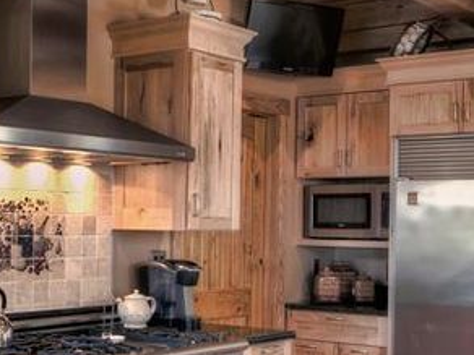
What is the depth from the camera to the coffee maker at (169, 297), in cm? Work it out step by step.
Opposite edges: (169, 257), (169, 326)
Physical span across the view ≈ 32.8 cm
Span in pixels = 326 − 257 = 69 px
Focal length ≈ 930 px
Depth = focal length × physical span ÷ span in pixels = 930 × 32.8 ÷ 69 = 442.1 cm
